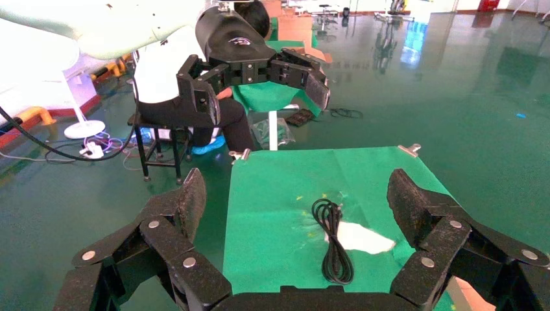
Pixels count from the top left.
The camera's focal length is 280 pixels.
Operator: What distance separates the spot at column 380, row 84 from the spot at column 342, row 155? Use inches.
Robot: Approximately 102.6 in.
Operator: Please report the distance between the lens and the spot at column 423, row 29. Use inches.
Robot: 207.9 in from the camera.
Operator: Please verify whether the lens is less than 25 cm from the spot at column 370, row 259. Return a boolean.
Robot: false
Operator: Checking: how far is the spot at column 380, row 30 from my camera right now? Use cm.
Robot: I'd say 518.1 cm.
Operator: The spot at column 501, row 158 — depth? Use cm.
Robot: The spot at column 501, row 158 sits about 202.8 cm away.
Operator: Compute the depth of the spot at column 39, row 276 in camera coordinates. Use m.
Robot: Estimated at 1.395 m.
